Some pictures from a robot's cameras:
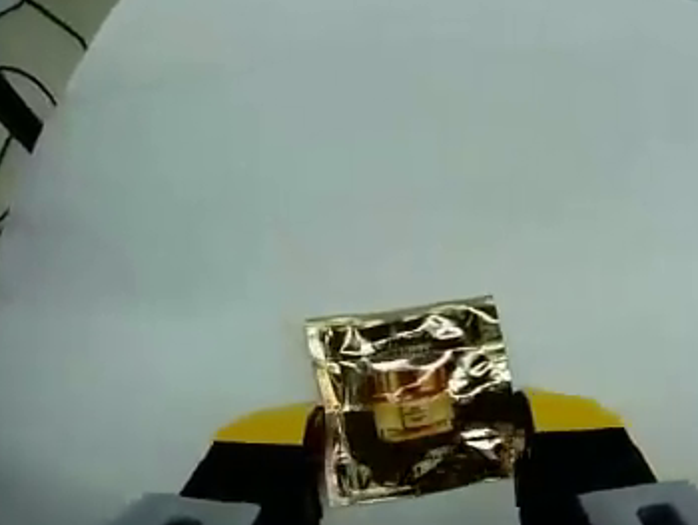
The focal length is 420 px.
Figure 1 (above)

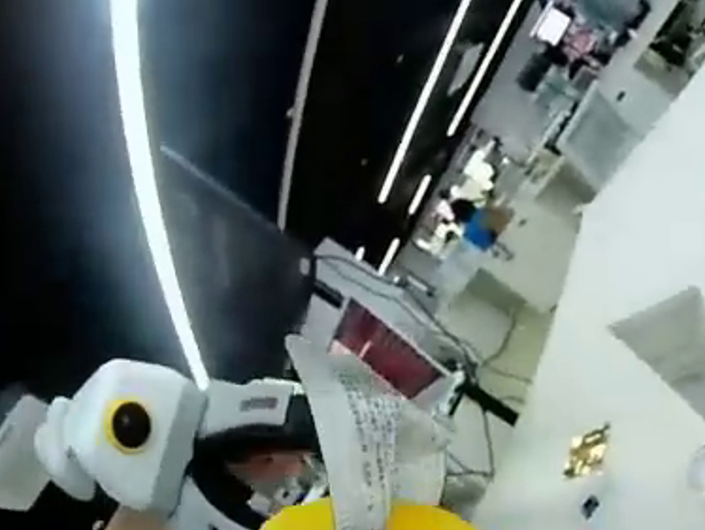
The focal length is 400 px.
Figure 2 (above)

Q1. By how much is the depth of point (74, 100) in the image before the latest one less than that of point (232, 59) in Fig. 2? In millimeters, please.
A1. 2143 mm

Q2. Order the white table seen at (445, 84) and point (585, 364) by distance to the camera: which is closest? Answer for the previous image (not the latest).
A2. point (585, 364)

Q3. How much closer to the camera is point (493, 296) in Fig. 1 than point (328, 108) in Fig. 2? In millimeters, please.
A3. 3576 mm

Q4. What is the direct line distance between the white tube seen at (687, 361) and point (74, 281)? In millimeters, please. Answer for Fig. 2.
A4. 2825 mm

